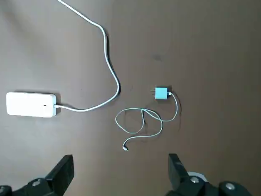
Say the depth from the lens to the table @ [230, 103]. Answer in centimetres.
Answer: I'd estimate 60.9 cm.
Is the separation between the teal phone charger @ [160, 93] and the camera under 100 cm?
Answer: yes
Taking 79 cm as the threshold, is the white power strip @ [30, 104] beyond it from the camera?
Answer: no
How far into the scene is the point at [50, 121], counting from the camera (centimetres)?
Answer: About 64.3 cm.
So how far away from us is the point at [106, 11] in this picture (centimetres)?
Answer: 58.9 cm or so.
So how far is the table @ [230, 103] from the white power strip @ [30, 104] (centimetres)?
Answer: Just about 76.3 cm.
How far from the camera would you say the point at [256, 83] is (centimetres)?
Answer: Approximately 59.7 cm.
